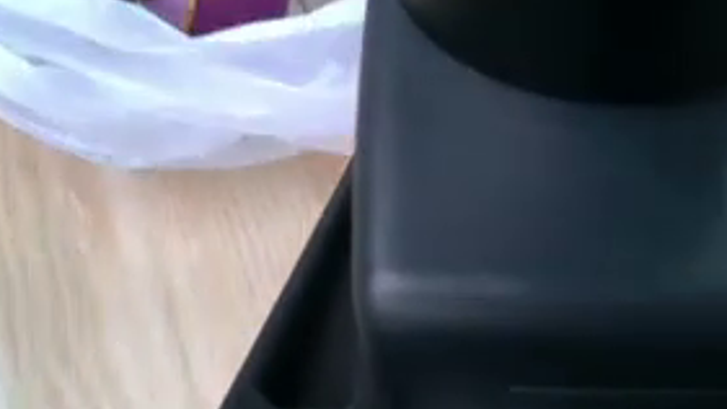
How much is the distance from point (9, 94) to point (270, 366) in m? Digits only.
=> 0.192
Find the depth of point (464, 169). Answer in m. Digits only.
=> 0.060
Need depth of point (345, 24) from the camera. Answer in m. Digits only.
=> 0.252
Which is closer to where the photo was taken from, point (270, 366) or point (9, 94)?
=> point (270, 366)
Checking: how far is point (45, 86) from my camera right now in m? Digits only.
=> 0.248
